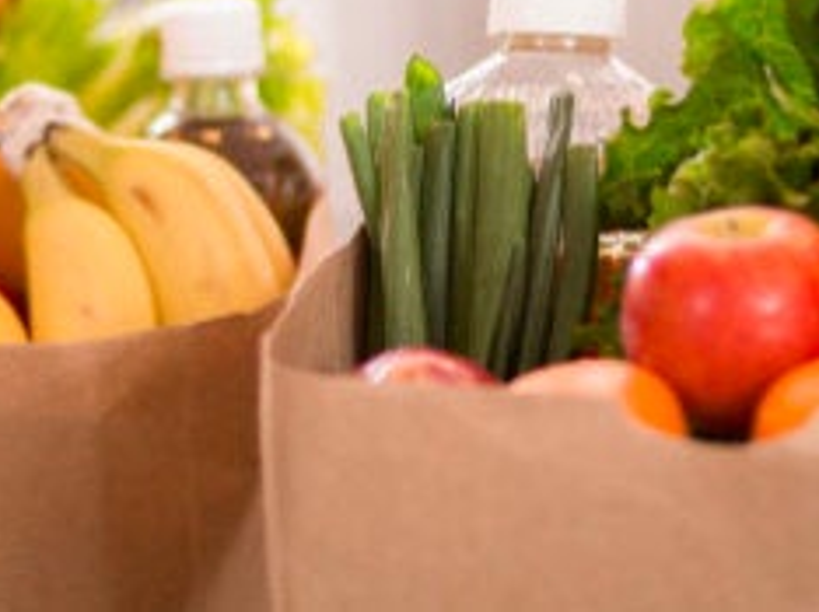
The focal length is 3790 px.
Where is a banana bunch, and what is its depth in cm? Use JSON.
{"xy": [141, 236], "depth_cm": 141.1}
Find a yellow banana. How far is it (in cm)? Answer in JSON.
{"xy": [180, 222], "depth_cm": 140.8}
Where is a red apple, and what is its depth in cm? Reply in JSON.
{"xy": [736, 306], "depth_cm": 123.4}
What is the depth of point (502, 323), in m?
1.357
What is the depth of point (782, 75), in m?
1.382
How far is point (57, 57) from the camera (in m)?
1.767
